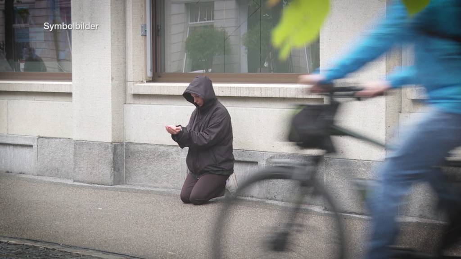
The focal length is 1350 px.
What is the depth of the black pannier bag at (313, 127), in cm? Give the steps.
Opposite edges: (289, 125), (333, 125)
Physical size ~ 20.3 cm
Size in pixels = 333 - 289 = 44 px
Depth = focal length * physical size / size in pixels = 1350 * 20.3 / 44 = 622.8 cm
